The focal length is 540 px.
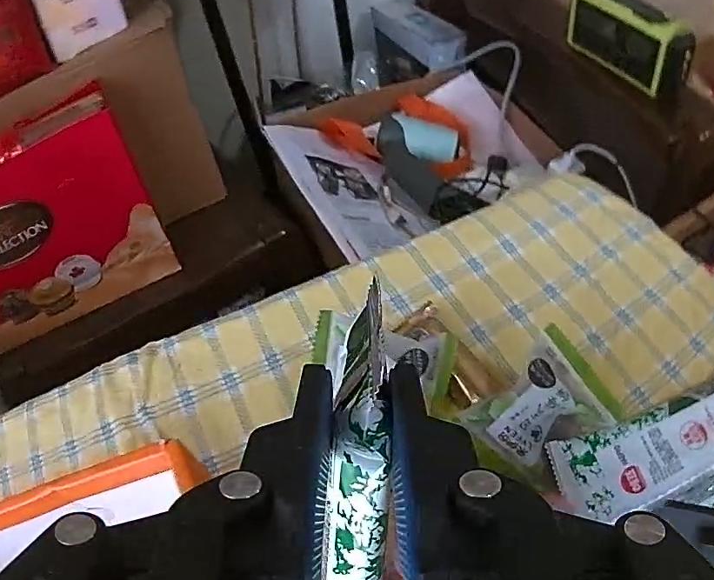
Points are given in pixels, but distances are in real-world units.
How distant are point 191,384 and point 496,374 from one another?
0.603 ft

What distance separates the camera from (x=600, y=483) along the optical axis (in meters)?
0.24

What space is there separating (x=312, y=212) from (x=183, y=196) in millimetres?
186

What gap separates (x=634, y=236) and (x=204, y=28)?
774 millimetres

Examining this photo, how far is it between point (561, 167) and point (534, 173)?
0.10 m

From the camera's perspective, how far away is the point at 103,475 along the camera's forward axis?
208 millimetres

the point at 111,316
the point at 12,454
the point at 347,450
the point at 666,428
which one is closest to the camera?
the point at 347,450

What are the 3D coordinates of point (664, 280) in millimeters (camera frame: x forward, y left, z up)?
(326, -211, 3)

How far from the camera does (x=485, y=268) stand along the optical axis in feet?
1.16

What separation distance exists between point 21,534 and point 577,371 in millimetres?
298

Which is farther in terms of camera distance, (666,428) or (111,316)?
(111,316)

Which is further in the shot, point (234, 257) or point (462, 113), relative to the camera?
point (462, 113)

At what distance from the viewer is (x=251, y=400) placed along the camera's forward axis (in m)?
0.31

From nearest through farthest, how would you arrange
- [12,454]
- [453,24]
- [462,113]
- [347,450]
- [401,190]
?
[347,450] < [12,454] < [401,190] < [462,113] < [453,24]

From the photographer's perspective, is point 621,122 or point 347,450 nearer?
point 347,450

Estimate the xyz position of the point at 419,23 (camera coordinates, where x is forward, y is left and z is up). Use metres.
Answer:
(0.867, -0.113, 0.472)

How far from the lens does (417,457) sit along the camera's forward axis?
0.281 feet

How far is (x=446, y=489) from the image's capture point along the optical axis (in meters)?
0.08

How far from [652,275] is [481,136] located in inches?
17.99

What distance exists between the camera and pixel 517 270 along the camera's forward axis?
1.146 feet

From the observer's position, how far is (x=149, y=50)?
0.52m

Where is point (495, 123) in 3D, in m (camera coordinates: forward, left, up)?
(0.745, -0.205, 0.243)

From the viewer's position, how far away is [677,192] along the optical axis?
494 millimetres
